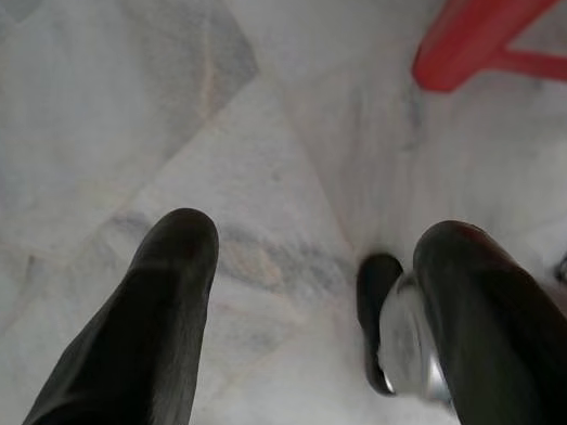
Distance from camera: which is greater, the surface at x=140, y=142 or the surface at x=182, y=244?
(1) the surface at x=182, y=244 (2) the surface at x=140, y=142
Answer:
2
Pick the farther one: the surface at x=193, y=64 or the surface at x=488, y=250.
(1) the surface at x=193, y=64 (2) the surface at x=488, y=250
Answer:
1
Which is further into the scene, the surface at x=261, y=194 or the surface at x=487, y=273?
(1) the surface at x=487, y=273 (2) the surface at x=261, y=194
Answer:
2
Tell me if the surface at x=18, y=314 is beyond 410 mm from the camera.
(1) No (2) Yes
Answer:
2
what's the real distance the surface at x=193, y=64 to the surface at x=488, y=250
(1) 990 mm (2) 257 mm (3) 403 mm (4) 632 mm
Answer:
4
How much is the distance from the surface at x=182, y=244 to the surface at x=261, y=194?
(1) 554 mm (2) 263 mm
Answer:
1
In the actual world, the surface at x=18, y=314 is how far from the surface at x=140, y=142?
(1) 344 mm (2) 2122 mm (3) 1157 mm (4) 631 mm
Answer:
1
